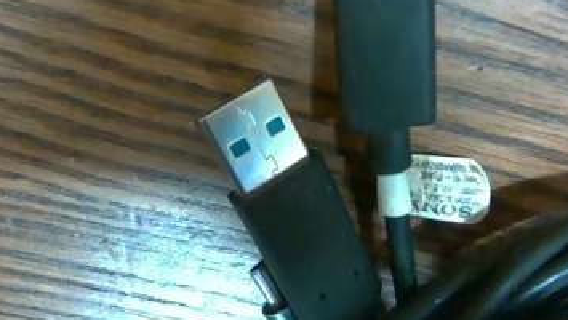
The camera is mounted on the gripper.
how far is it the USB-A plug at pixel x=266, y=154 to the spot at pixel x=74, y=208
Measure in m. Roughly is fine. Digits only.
0.03
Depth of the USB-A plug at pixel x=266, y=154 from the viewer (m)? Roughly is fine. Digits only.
0.08
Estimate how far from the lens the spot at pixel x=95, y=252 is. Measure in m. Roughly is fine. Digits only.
0.09
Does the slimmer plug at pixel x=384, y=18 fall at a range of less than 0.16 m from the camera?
yes
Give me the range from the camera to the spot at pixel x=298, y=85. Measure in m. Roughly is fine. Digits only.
0.08
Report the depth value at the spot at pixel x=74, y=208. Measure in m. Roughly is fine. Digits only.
0.08
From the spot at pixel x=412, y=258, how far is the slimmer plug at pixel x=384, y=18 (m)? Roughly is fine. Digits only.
0.04
